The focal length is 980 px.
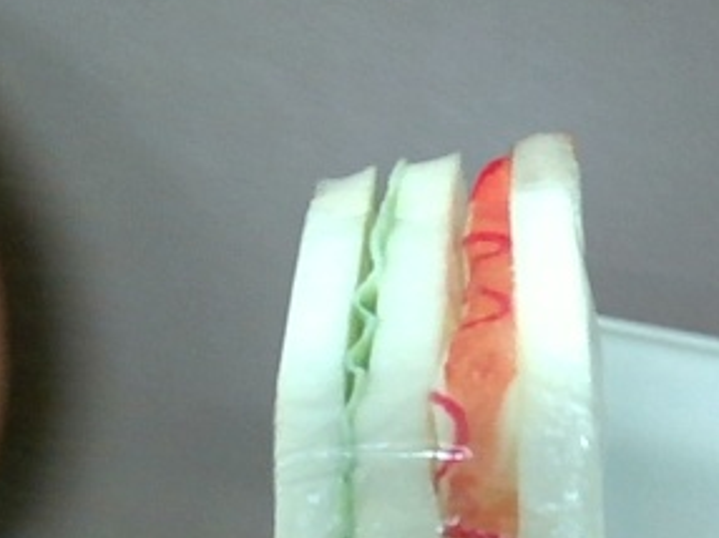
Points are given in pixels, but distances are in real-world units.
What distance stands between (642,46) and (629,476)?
0.531ft

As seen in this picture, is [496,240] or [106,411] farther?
[106,411]

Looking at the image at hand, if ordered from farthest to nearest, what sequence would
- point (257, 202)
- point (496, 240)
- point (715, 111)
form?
point (257, 202) > point (715, 111) > point (496, 240)

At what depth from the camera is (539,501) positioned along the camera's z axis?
126 mm

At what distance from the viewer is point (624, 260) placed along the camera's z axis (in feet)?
1.196

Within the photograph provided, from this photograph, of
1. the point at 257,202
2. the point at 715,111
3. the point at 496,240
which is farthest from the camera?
the point at 257,202

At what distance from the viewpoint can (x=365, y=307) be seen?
0.152m

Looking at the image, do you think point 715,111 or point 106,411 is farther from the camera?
point 106,411

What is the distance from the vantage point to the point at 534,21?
0.371 metres

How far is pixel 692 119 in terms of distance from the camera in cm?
36.1

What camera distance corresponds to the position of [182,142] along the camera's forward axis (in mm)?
393

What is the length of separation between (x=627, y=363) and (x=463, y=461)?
0.817 ft

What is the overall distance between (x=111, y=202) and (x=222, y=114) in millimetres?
54

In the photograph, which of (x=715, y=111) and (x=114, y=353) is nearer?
(x=715, y=111)

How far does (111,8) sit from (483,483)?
31.4 cm

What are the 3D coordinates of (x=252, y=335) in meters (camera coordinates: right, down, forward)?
(-0.040, 0.027, 0.388)

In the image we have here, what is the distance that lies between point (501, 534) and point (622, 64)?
0.908ft

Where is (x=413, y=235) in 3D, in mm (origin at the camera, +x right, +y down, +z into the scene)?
(9, -5, 157)

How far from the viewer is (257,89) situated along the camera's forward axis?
388mm

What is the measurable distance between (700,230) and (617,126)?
0.050 metres

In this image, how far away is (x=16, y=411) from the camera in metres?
0.403

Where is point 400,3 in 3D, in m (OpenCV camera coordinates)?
(0.017, -0.096, 0.380)

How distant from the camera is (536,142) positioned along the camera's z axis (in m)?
0.172
